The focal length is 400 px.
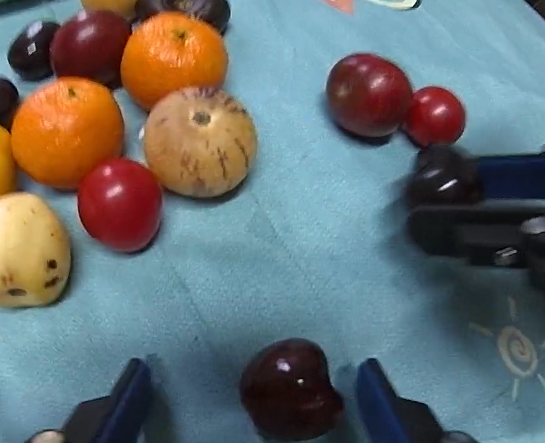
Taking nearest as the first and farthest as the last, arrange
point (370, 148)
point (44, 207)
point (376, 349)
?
point (44, 207), point (376, 349), point (370, 148)

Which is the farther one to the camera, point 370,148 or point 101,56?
point 370,148

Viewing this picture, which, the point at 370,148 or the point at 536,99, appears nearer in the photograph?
the point at 370,148

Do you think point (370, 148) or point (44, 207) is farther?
point (370, 148)

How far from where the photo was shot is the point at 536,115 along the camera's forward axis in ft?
0.731

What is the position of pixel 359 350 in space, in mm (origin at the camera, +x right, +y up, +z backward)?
(31, -45, -132)

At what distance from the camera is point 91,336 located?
117mm

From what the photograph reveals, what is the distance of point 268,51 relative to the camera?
0.649ft

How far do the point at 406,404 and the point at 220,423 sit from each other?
0.059 meters

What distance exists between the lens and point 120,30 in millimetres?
150

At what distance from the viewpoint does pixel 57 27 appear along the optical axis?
160 mm

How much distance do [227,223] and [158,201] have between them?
1.15 inches

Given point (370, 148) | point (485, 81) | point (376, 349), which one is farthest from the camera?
point (485, 81)

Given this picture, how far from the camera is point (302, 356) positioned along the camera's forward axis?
4.38 inches

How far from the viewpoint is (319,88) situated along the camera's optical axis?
0.627ft

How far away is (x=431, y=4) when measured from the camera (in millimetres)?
264

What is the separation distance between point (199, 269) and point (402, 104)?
4.33 inches

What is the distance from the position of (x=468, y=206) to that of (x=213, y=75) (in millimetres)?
107

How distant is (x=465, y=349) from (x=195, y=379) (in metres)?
0.104

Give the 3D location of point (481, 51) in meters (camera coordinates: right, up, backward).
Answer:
(0.157, 0.131, -0.247)

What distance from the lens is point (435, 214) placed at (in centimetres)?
11.8

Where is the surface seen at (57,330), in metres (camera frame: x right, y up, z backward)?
(-0.073, -0.036, -0.115)

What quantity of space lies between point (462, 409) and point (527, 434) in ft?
0.118
